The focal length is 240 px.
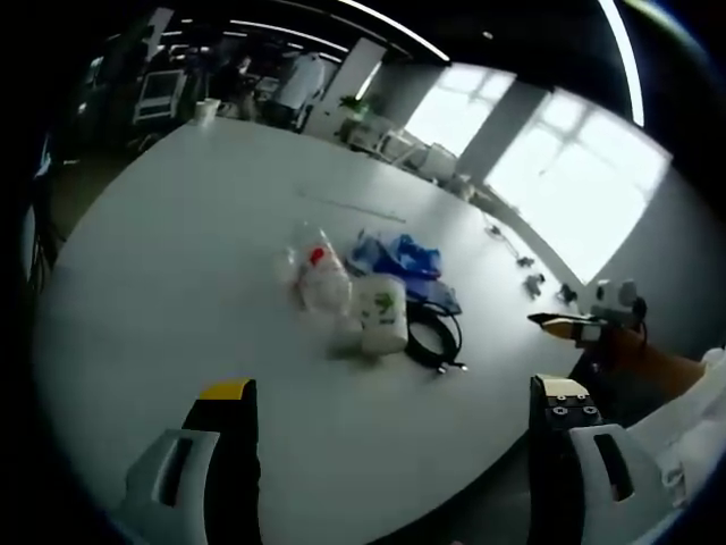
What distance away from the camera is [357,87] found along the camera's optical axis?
13.777 feet

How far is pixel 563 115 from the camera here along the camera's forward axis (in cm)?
174.0

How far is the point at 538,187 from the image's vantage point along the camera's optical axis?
2.168 meters

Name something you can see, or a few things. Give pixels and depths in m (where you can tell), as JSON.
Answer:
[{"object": "white paper cup", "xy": [383, 312], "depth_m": 0.263}, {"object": "coiled black cable", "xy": [437, 336]}, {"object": "blue plastic bag", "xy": [397, 256], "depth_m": 0.422}, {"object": "clear plastic bottle", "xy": [315, 270]}, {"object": "white table", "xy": [182, 261], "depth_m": 0.218}]

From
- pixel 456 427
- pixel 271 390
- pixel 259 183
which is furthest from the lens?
pixel 259 183

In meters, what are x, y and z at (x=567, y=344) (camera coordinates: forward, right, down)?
(0.705, 0.686, 0.244)

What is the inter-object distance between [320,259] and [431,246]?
15.80 inches

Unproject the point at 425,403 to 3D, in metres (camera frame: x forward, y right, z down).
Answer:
(0.265, 0.047, 0.150)

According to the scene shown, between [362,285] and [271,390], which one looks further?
[362,285]

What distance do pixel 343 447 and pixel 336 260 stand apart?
0.209m

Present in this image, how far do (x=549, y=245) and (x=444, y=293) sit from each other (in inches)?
91.26

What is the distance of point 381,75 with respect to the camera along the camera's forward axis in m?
4.191

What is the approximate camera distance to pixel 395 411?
239 mm

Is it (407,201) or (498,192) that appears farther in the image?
(498,192)

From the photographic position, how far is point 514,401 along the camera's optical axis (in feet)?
1.124

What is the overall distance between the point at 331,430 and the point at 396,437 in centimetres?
7.0

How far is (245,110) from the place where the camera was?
169.9cm

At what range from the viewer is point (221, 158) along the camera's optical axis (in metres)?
0.422
